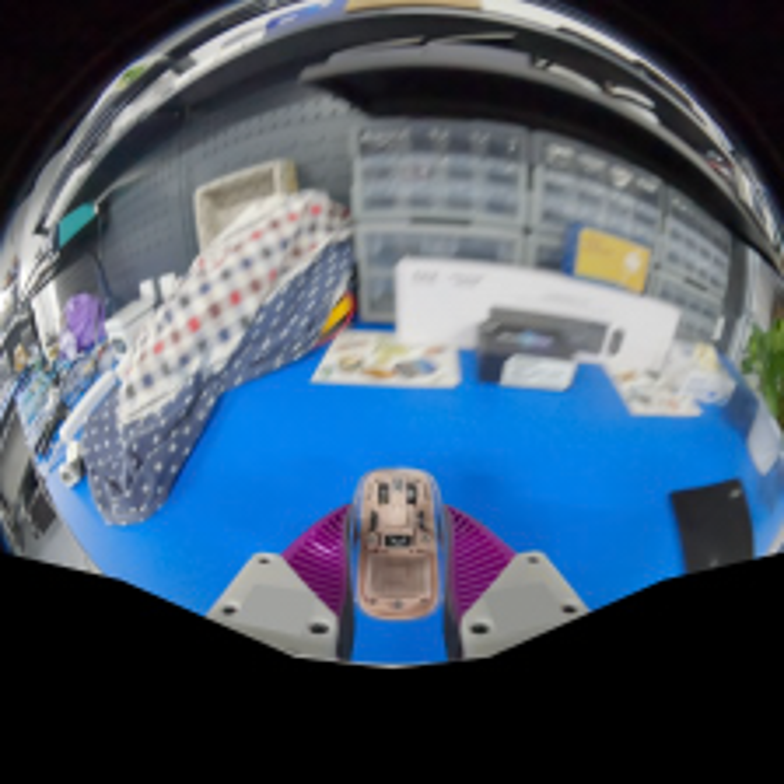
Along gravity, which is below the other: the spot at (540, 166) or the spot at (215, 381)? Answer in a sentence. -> It's the spot at (215, 381).
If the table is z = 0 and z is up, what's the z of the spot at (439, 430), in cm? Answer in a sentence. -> It's 0.0 centimetres up.
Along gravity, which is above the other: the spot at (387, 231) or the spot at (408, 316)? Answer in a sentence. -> The spot at (387, 231) is higher.
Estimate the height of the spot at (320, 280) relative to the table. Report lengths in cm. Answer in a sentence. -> It's 11.7 centimetres up.
